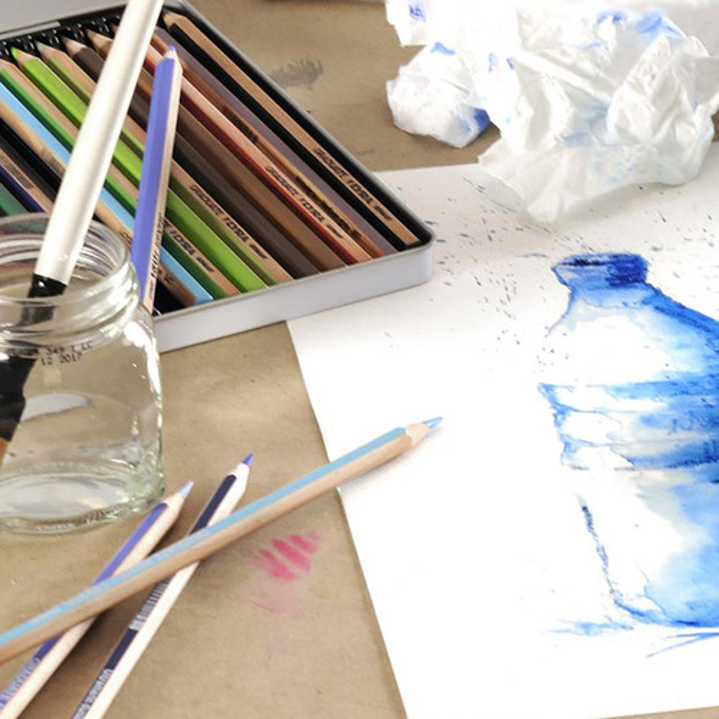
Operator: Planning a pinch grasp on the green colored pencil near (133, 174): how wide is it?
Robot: The green colored pencil near (133, 174) is roughly 0.9 centimeters across.
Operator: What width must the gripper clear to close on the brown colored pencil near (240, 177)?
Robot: The breadth of the brown colored pencil near (240, 177) is about 0.9 centimeters.
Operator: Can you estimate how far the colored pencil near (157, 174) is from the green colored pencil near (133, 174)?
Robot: The 3D distance between the green colored pencil near (133, 174) and the colored pencil near (157, 174) comes to 1.8 centimeters.
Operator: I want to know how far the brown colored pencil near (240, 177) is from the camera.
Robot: The scene depth at the brown colored pencil near (240, 177) is 88.0 centimeters.
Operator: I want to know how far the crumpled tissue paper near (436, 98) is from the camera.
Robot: From where the picture was taken, the crumpled tissue paper near (436, 98) is about 99.0 centimeters away.
